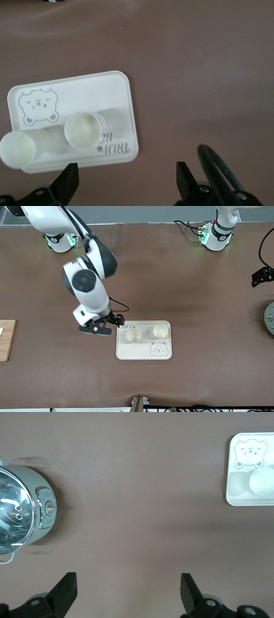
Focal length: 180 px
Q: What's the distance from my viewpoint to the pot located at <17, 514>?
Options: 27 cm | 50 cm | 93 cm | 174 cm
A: 50 cm
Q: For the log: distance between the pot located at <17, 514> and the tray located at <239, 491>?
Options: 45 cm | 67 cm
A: 67 cm
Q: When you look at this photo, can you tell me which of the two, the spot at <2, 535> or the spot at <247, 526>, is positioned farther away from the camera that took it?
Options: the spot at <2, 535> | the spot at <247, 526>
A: the spot at <247, 526>
